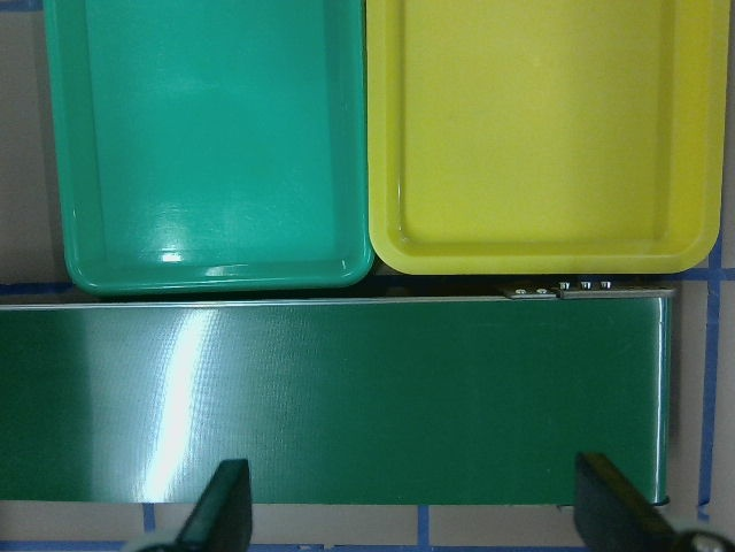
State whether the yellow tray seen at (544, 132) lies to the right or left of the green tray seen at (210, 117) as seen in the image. right
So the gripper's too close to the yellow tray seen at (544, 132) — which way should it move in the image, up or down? down
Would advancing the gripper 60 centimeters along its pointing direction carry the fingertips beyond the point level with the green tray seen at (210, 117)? yes
